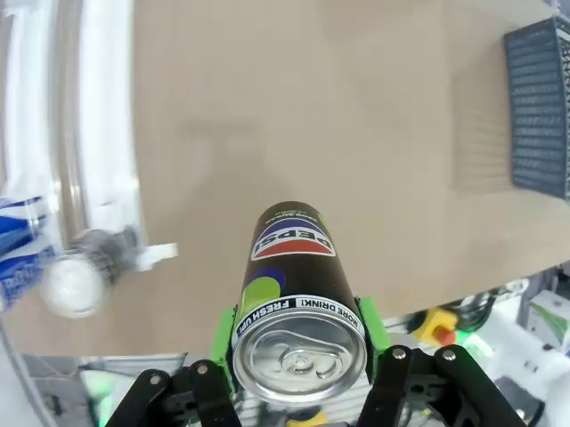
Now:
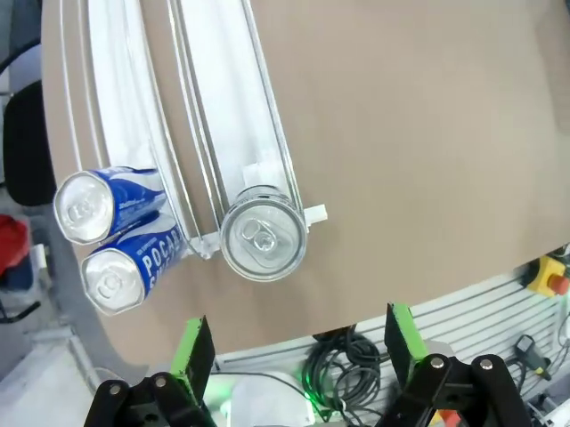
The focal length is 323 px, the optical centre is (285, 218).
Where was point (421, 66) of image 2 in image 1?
[289, 119]
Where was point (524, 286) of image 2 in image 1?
[409, 331]
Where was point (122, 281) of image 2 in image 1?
out of view
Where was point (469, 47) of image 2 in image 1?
[353, 101]
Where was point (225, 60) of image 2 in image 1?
[100, 104]
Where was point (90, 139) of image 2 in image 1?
out of view
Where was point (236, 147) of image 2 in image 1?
[99, 185]
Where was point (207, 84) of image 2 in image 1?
[83, 125]
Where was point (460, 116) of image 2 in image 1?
[325, 173]
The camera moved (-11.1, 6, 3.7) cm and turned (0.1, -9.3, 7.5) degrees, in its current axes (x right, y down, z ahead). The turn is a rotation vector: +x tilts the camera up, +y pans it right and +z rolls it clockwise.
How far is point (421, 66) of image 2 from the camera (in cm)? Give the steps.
Same point in image 1: (289, 119)
Lens distortion: too large to triangulate
Depth ≈ 32.8 cm
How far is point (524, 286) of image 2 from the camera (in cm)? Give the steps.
Same point in image 1: (409, 331)
Lens distortion: too large to triangulate
Depth ≈ 54.8 cm
